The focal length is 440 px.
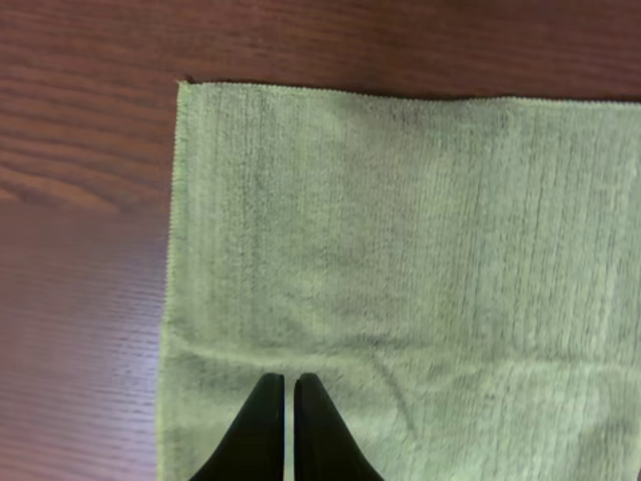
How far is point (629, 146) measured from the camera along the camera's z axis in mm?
265

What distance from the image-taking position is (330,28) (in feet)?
0.806

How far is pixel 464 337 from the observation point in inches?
10.77

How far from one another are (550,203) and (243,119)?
0.615 feet

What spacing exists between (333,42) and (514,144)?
0.396 feet

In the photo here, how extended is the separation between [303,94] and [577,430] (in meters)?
0.271

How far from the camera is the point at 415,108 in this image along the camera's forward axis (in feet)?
0.834

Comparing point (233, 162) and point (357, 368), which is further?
point (357, 368)

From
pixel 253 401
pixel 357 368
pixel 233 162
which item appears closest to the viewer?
pixel 253 401

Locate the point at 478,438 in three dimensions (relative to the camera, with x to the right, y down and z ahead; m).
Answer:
(0.100, 0.127, 0.283)

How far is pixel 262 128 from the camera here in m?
0.250

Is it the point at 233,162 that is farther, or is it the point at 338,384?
the point at 338,384

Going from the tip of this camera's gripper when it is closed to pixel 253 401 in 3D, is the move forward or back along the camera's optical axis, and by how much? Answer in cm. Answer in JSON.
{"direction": "back", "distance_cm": 1.8}

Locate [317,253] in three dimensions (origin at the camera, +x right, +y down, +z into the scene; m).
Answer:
(-0.003, 0.008, 0.261)

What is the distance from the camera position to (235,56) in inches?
9.62

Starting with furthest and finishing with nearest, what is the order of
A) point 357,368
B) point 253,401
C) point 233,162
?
1. point 357,368
2. point 233,162
3. point 253,401

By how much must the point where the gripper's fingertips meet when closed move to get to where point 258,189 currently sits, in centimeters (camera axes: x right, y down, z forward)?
(-2.9, -6.4, 16.0)

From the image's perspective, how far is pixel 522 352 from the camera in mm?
277

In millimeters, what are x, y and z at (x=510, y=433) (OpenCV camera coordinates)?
(120, 123, 284)

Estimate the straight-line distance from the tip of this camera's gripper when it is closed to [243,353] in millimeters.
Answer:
180

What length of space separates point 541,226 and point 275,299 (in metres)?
0.165

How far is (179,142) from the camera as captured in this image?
0.248 m

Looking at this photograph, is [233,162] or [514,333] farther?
[514,333]

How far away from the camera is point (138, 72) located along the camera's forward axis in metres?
0.242

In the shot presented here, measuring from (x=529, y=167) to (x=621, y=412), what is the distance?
0.167 m

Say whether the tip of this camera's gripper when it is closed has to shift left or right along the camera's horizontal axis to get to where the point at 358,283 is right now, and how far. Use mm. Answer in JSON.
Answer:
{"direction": "right", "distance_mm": 31}

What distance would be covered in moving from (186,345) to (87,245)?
8.6 centimetres
